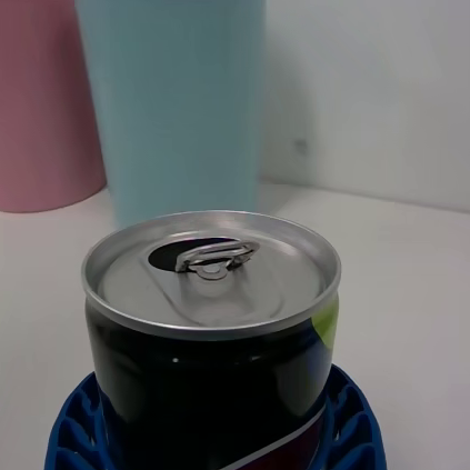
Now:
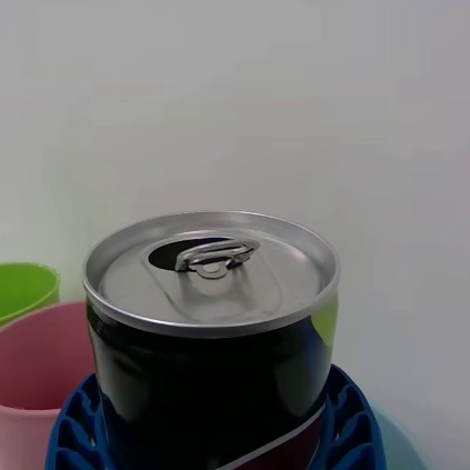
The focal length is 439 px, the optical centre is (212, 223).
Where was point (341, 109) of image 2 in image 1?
out of view
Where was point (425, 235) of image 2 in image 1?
out of view
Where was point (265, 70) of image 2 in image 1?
out of view
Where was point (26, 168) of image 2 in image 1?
out of view
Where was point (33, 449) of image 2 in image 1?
out of view
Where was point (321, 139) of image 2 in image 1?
out of view
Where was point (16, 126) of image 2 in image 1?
out of view
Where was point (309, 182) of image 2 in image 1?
out of view
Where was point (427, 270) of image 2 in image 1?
out of view
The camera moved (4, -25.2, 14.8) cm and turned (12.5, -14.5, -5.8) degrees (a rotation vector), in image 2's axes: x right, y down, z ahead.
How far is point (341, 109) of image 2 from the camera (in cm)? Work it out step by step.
Same point in image 1: out of view, so can't triangulate
Depth by eye ≈ 28.6 cm
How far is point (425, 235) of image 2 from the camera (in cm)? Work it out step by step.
Same point in image 1: out of view, so can't triangulate
Depth by eye ≈ 27.2 cm
